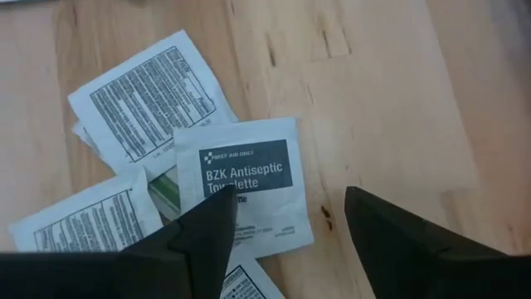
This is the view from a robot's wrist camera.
Check whether the dark label measures more than 0.01 m from side to side. Reply YES or NO.
=> YES
depth of the dark label
=> 0.116 m
Guess the length of the dark label.
=> 0.037 m
